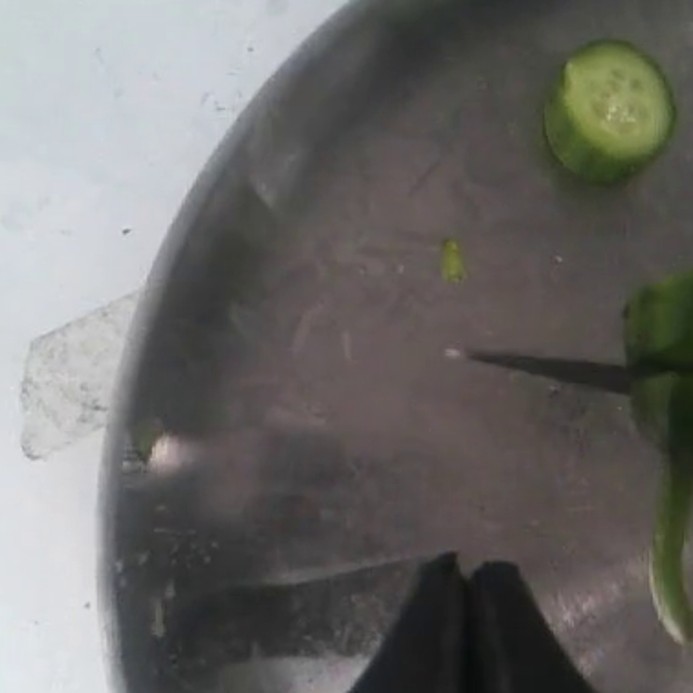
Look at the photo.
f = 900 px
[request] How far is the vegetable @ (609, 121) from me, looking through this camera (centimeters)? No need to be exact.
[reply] Its depth is about 18 centimeters.
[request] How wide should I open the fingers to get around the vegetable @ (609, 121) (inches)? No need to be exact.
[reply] Something like 1 inch.
